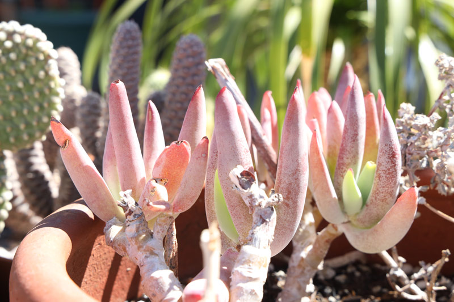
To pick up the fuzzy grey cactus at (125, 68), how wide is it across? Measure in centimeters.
1.9 centimeters
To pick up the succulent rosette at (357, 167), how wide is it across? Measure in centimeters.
4.1 centimeters
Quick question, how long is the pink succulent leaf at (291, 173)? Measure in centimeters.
6.5 centimeters
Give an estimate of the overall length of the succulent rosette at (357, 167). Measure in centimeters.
8.2 centimeters
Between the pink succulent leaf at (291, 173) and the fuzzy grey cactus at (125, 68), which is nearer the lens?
the pink succulent leaf
